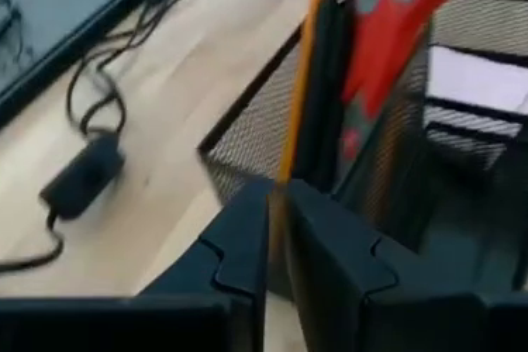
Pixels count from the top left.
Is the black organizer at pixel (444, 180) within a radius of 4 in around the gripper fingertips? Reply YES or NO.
NO
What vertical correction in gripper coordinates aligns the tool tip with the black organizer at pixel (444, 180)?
2.3 in down
